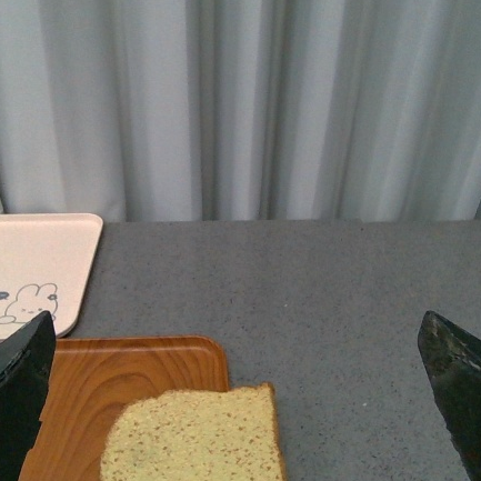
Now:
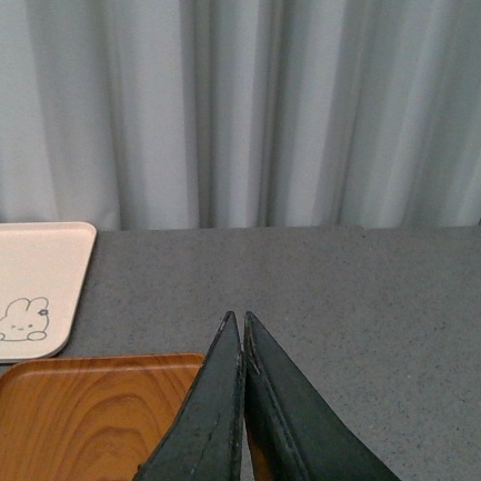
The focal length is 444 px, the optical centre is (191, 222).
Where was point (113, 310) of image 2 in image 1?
[120, 296]
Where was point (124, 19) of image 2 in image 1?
[132, 17]
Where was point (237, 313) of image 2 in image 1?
[239, 300]
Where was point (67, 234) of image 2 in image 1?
[74, 225]
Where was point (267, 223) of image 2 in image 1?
[268, 216]
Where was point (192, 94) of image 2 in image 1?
[197, 90]
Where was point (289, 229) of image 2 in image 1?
[289, 222]
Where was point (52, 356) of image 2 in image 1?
[61, 336]
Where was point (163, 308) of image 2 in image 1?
[168, 294]
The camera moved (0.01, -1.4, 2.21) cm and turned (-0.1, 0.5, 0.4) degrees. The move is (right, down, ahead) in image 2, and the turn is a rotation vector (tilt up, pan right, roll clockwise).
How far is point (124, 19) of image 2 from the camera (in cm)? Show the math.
In image 1: (132, 17)
Lens distortion: small
Without the rotation = (132, 17) rotated by (0.1, -0.5, -0.4) degrees = (127, 16)
Shift in x = 127 - 124 = 3 px, too small to triangulate
Estimated depth ≈ 54.7 cm
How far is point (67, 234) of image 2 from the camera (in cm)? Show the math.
In image 1: (74, 225)
Lens distortion: small
Without the rotation = (74, 225) rotated by (0.1, -0.5, -0.4) degrees = (70, 225)
Shift in y = 225 - 234 = -9 px, too small to triangulate
Estimated depth ≈ 67.7 cm
